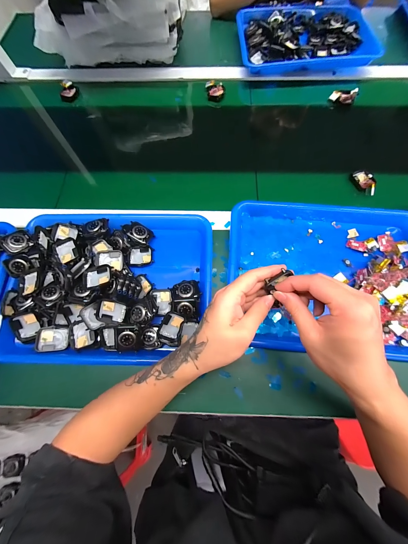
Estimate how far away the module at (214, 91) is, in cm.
51.7
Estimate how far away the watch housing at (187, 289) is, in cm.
34.1
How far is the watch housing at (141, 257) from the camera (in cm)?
36.9
